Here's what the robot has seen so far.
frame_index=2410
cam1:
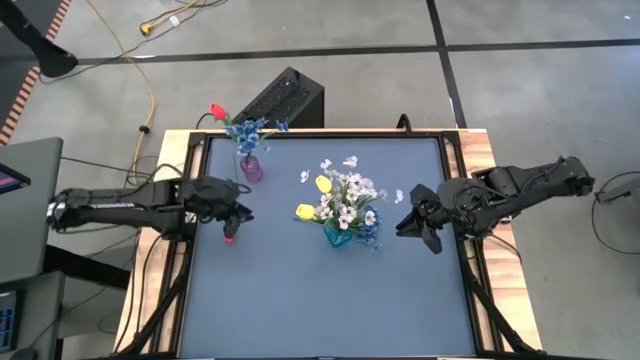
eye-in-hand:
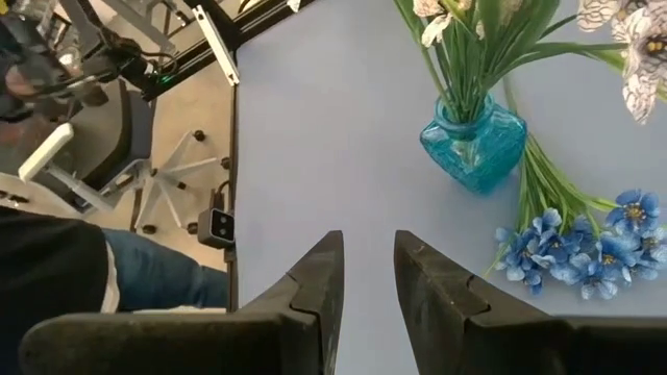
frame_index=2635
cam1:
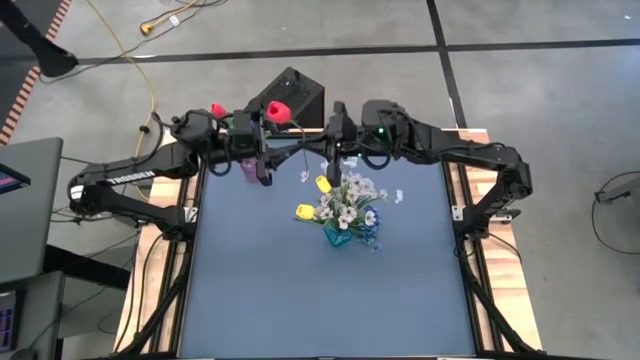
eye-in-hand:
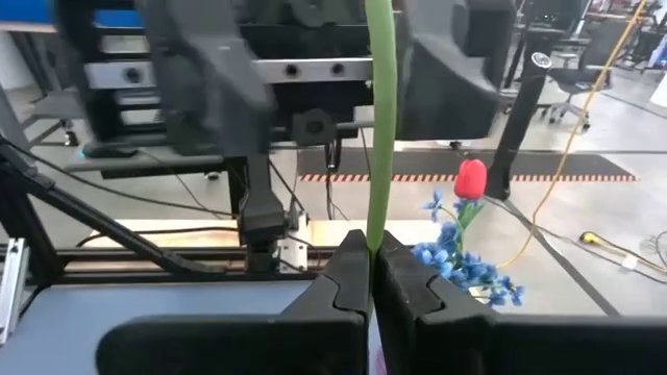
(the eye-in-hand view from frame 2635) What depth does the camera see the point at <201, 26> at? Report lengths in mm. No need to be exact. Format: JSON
{"value_mm": 123}
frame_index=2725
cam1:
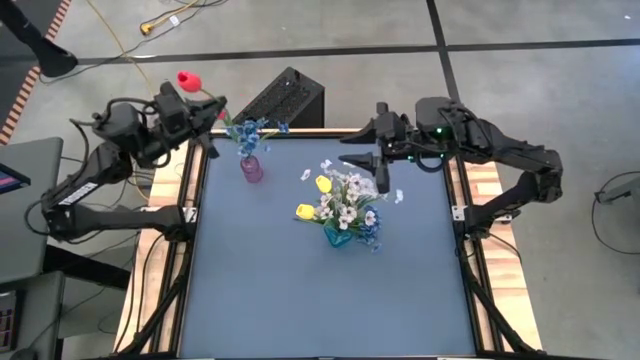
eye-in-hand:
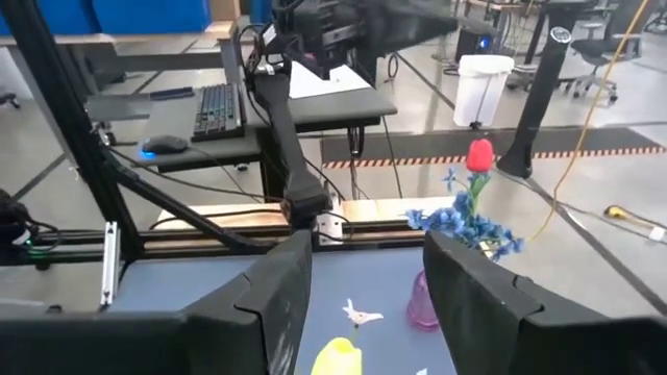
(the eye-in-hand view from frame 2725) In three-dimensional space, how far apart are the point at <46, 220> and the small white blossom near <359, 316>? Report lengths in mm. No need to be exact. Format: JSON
{"value_mm": 2381}
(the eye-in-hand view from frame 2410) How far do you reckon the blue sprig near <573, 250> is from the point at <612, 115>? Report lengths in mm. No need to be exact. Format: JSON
{"value_mm": 158}
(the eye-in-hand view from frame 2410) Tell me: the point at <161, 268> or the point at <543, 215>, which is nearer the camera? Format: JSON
{"value": "point at <543, 215>"}
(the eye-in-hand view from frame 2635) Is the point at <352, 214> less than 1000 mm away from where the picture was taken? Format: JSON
{"value": false}
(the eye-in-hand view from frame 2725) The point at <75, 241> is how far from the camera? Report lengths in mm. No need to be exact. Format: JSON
{"value_mm": 736}
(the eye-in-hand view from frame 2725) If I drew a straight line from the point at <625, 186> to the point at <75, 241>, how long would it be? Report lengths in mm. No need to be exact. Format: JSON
{"value_mm": 3214}
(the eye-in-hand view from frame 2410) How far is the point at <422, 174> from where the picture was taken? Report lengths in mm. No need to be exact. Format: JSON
{"value_mm": 399}
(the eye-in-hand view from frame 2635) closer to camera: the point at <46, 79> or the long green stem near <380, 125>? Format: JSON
{"value": "long green stem near <380, 125>"}
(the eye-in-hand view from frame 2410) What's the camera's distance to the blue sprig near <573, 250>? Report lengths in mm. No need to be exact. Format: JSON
{"value_mm": 268}
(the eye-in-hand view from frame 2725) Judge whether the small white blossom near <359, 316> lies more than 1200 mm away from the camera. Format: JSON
{"value": false}
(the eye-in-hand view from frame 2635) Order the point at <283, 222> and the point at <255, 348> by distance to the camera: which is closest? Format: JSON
{"value": "point at <255, 348>"}
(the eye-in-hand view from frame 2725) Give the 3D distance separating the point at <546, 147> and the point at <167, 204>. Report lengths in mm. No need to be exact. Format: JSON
{"value_mm": 3211}
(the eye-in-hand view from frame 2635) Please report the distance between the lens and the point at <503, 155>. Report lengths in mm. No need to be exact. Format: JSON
{"value_mm": 2560}
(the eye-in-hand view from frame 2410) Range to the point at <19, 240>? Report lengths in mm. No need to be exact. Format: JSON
{"value_mm": 550}
